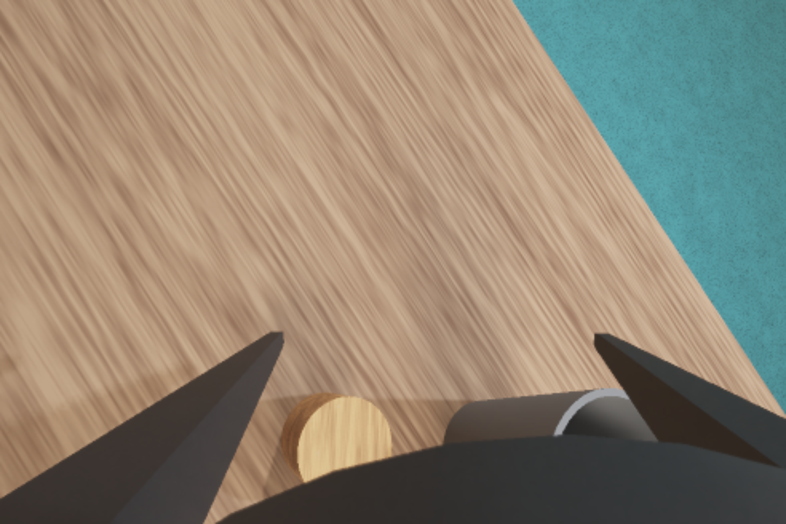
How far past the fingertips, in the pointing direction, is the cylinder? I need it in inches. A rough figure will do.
roughly 2 inches
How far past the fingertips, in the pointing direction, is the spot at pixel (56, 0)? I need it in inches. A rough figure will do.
roughly 5 inches
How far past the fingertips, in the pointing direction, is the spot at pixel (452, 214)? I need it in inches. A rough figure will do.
roughly 7 inches
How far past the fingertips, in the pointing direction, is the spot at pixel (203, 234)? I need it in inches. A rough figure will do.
roughly 4 inches
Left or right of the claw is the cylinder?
left
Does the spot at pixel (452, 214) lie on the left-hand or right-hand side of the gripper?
right
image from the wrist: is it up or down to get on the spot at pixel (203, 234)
up
